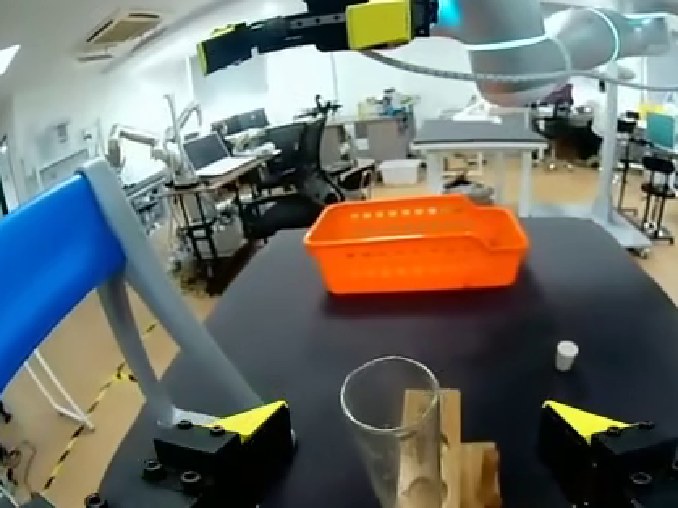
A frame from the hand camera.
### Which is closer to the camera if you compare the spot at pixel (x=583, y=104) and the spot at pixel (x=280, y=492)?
The spot at pixel (x=280, y=492)

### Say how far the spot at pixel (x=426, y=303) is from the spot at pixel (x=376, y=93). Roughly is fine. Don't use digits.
Sixteen feet

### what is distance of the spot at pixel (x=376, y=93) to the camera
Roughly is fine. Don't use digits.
Fifteen feet

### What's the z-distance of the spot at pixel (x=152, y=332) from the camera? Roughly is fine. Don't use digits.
Six feet

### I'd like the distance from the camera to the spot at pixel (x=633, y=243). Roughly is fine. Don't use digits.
Five feet

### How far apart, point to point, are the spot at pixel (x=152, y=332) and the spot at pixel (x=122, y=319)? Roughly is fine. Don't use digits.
Seven feet

